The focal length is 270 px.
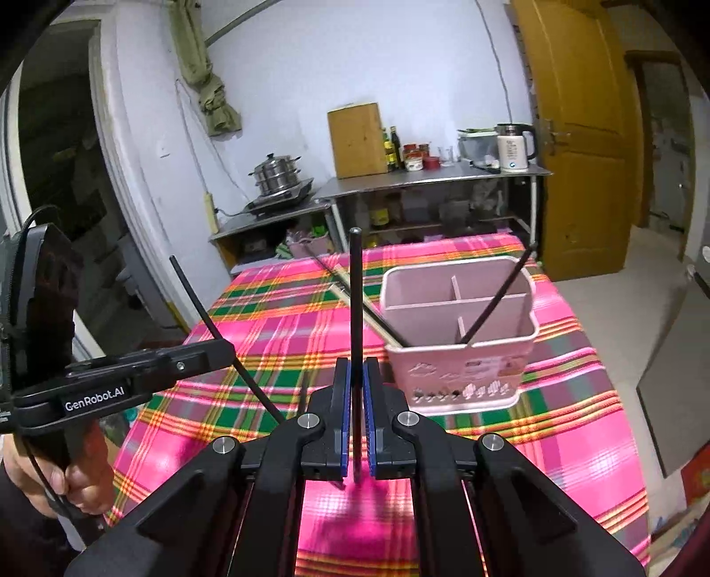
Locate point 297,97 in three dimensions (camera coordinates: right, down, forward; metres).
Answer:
(-0.349, -1.243, 1.328)

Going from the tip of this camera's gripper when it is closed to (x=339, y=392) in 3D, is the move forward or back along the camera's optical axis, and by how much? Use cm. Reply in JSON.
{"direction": "back", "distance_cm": 3.4}

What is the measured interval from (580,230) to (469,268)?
1.558 m

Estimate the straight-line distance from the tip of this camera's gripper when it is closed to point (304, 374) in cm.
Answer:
27.7

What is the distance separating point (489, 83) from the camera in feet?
3.590

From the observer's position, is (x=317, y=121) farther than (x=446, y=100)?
Yes

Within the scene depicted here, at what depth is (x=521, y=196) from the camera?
1297mm

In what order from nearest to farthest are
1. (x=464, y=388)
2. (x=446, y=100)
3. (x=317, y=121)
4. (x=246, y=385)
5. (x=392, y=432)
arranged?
(x=392, y=432) < (x=464, y=388) < (x=246, y=385) < (x=446, y=100) < (x=317, y=121)

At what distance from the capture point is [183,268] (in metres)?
1.224

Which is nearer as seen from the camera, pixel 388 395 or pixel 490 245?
pixel 388 395

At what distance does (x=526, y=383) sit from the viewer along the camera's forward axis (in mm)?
276

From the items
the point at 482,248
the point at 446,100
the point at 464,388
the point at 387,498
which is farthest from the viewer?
the point at 446,100

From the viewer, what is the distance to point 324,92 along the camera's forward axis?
130.3 cm

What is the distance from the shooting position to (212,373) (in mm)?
427

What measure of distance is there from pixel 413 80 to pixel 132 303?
3454mm

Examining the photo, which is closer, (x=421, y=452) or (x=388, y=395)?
(x=421, y=452)

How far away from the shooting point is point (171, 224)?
3.692 ft

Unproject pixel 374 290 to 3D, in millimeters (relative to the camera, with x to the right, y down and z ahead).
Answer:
(39, -15, 520)

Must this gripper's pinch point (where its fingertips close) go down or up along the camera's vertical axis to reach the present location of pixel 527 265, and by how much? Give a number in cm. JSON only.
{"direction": "up", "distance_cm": 10.4}

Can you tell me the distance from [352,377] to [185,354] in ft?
0.328

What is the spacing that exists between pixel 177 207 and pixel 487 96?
6.123 feet

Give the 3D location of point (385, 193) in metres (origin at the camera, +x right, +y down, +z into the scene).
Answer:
(0.189, -0.615, 1.517)

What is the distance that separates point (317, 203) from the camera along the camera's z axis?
1.277m

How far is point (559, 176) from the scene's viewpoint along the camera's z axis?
3.377 ft

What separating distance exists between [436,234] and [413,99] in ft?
2.756

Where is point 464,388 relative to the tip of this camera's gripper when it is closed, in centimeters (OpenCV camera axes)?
(11.5, 5.8, 12.9)

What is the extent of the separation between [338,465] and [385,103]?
1.728m
